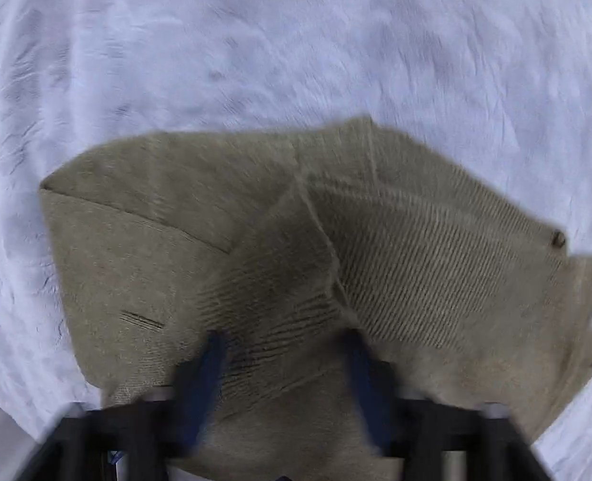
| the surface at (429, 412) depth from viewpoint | 6.5 centimeters |
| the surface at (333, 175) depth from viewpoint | 11.6 centimeters |
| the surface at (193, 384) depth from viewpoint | 7.8 centimeters |
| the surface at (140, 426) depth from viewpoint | 5.7 centimeters |
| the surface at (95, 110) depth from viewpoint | 11.4 centimeters |
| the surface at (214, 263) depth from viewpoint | 12.6 centimeters |
